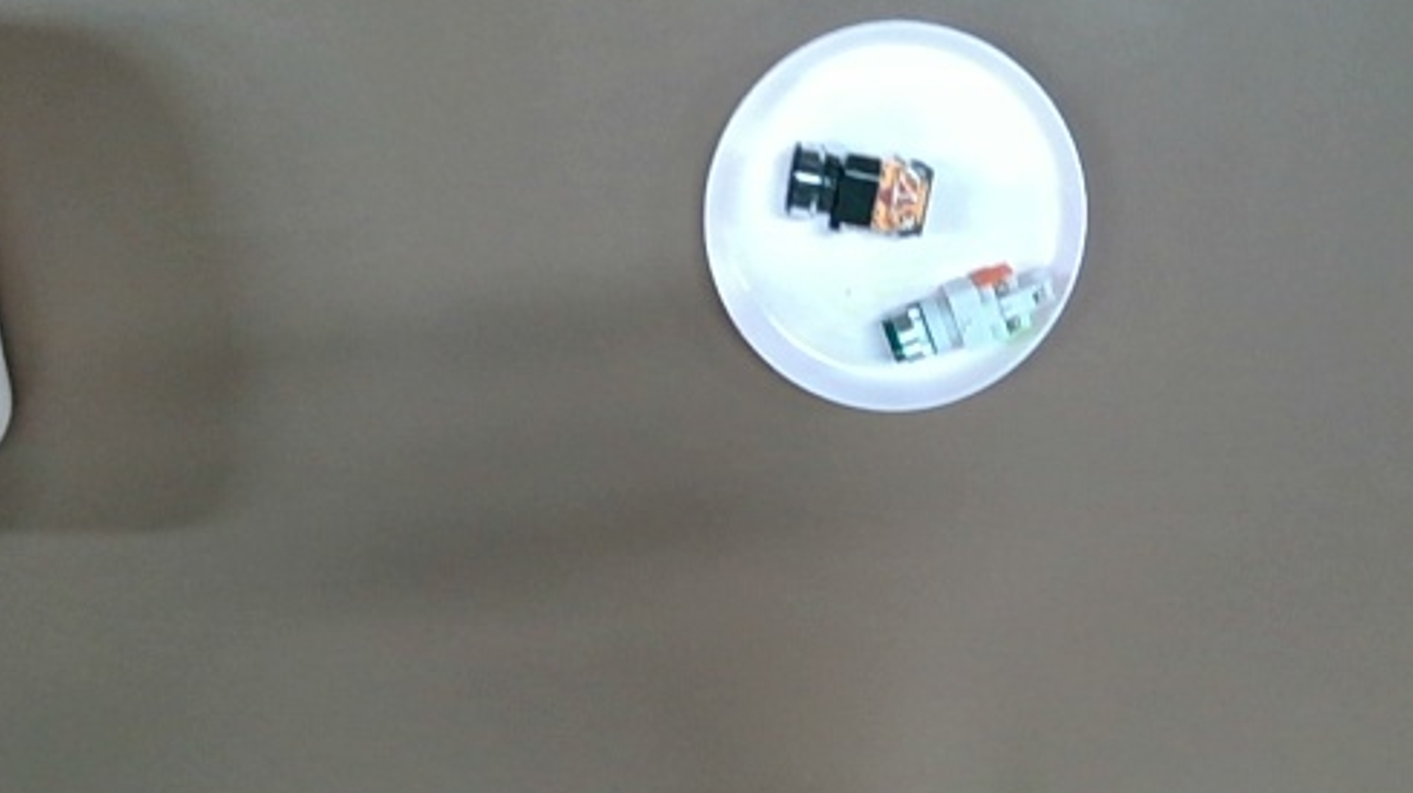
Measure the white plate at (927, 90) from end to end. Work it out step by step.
Actual span ≈ 18.4 cm
Edges: (759, 352), (1030, 81)
Span in the image = sqrt((1030 - 759)^2 + (352 - 81)^2) = 383 px
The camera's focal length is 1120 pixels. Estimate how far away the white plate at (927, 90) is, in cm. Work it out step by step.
Depth = focal length * actual span / span in the image = 1120 * 18.4 / 383 = 53.8 cm
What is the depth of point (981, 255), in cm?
55.4
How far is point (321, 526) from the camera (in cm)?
60.2
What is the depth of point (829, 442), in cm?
59.0
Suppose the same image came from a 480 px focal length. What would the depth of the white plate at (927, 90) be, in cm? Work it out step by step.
Depth = focal length * actual span / span in the image = 480 * 18.4 / 383 = 23.1 cm
